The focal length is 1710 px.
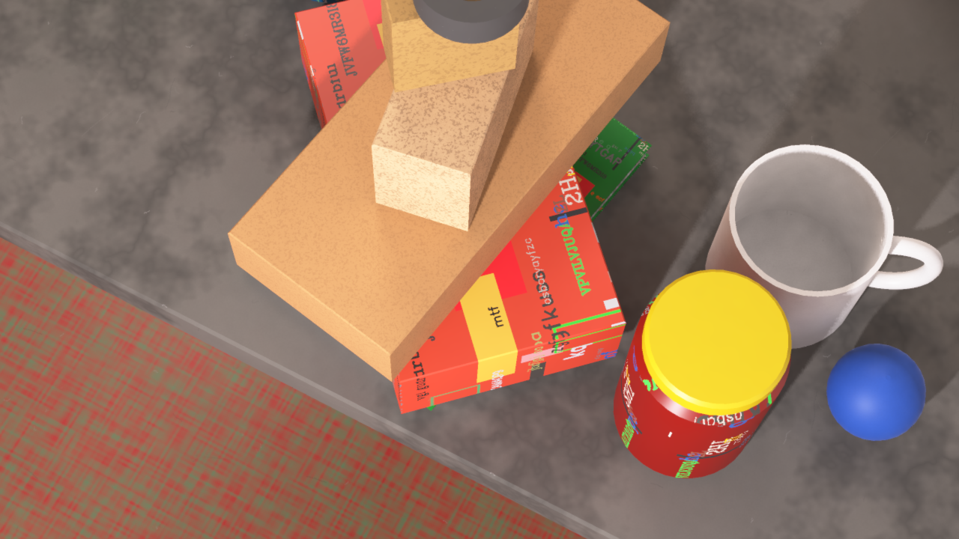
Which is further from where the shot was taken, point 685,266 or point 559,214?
point 685,266

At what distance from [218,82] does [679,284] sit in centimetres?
34.0

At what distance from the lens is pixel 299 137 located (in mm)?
1029

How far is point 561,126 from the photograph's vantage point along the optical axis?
90.3 cm

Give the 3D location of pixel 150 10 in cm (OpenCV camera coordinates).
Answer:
(-20.3, -16.1, 105.8)

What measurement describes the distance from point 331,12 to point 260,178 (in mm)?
112

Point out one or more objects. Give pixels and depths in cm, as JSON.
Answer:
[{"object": "box", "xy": [417, 260], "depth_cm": 87.4}, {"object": "mug", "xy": [814, 237], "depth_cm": 100.9}]

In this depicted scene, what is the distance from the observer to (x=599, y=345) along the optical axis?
0.94 m

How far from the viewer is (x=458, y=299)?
0.91m

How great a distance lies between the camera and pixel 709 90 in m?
1.05

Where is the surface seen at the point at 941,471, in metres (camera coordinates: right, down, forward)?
(0.260, 0.114, 0.964)

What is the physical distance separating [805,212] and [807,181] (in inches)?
1.62

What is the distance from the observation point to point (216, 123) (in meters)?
1.03

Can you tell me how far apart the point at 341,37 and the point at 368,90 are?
7.6 cm

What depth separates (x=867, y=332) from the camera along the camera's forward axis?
0.99m

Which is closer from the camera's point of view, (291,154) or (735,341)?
(735,341)

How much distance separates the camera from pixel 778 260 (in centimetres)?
100.3
